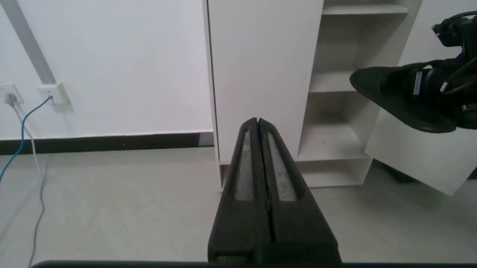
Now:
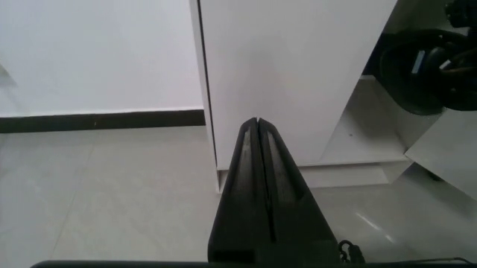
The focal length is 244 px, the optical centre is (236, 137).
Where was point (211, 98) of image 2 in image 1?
[217, 100]
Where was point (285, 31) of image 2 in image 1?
[260, 56]
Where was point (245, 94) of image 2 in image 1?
[239, 97]
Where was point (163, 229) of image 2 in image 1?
[176, 219]
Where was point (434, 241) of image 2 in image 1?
[399, 226]
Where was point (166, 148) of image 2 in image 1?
[179, 162]
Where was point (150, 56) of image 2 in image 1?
[173, 90]
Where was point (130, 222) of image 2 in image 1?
[149, 215]
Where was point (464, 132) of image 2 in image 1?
[391, 125]
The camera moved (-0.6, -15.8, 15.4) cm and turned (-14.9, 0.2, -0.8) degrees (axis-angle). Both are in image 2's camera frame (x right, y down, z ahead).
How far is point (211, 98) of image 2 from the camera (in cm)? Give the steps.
Same point in image 1: (217, 100)
Lens distortion: small
With the camera's turn undone = (217, 100) rotated by (14.9, -0.2, 0.8) degrees = (216, 30)
Parallax in y = 30 - 98 = -68 px
Pixels from centre = 30 - 137 = -107 px
Depth = (focal length * move down - pixels from centre * move ahead) / parallax = (244 * (-15.8) - (-107) * 15.4) / (-68) = (-3855.2 - (-1647.8)) / (-68) = -2207.4 / (-68) = 32.5 cm
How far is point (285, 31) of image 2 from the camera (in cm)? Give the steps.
Same point in image 1: (260, 56)
Lens distortion: small
With the camera's turn undone = (260, 56) rotated by (14.9, -0.2, 0.8) degrees = (264, -23)
Parallax in y = -23 - 31 = -54 px
Pixels from centre = -23 - 137 = -160 px
Depth = (focal length * move down - pixels from centre * move ahead) / parallax = (244 * (-15.8) - (-160) * 15.4) / (-54) = (-3855.2 - (-2464)) / (-54) = -1391.2 / (-54) = 25.8 cm
